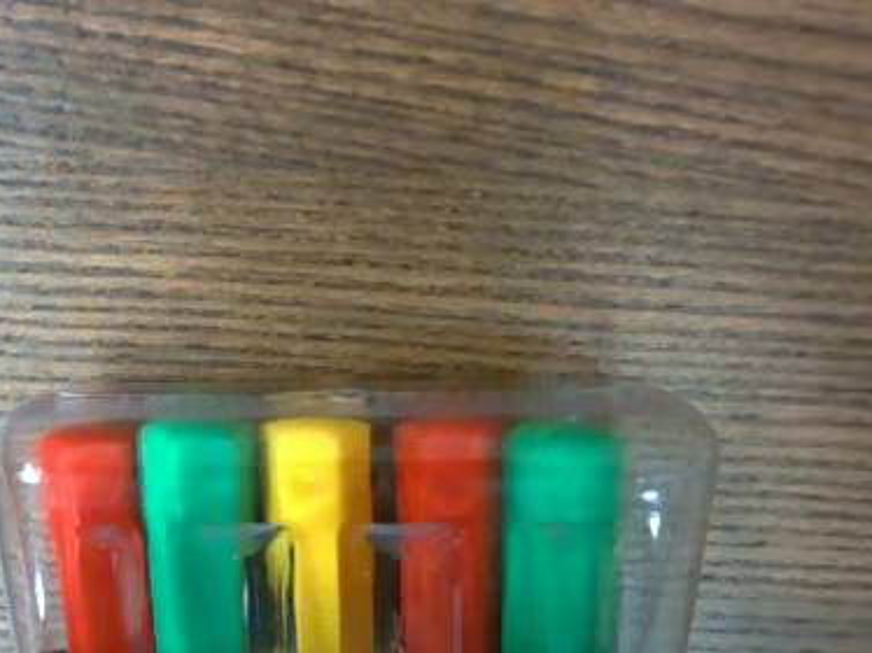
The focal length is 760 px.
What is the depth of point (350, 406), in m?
0.091
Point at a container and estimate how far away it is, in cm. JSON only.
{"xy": [348, 584], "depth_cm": 7.7}
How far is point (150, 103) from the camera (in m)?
0.083
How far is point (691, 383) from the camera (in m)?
0.093
